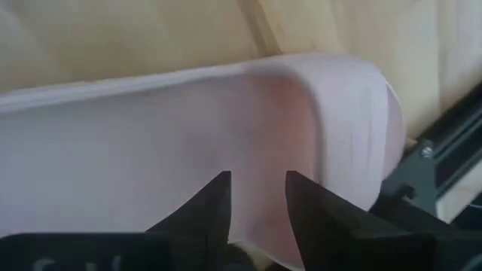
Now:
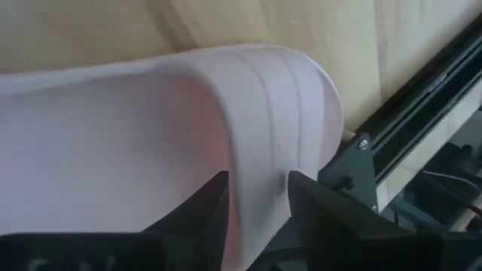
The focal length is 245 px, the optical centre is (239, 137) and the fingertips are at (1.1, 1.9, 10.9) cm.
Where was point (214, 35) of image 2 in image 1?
[294, 39]
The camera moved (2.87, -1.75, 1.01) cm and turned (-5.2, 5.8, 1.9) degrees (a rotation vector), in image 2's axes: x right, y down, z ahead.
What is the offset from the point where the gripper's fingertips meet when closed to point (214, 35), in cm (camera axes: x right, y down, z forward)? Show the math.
Same point in image 1: (294, 39)
Lens distortion: small
Corrected for the turn = (294, 39) rotated by (5.2, -5.8, -1.9) degrees = (266, 13)
Disparity in x = 266 - 214 = 52 px
Pixels from centre = 266 - 239 = 27 px
Depth = (focal length · move right - pixels from centre · move ahead) / disparity = (245 · 2.87 - 27 · 1.01) / 52 = (703.15 - 27.27) / 52 = 675.88 / 52 = 13.0 cm
Right of the camera = (x - centre x) · depth / focal length = (214 - 239) · 13.0 / 245 = -1.3 cm
Down from the camera = (y - centre y) · depth / focal length = (35 - 137) · 13.0 / 245 = -5.4 cm
From the fingertips = (right, down, depth) - fingertips = (-1.3, -5.4, 13.0) - (1.1, 1.9, 10.9) = (-2.4, -7.3, 2.1) cm
Between the fingers? no
